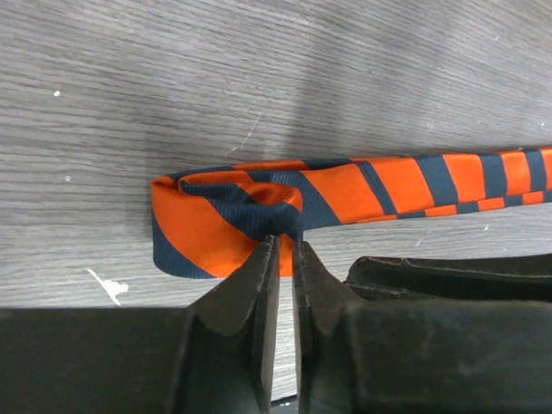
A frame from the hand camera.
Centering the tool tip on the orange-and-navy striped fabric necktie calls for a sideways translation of 2.3 cm left.
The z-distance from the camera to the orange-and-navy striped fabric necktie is 14.7 cm.
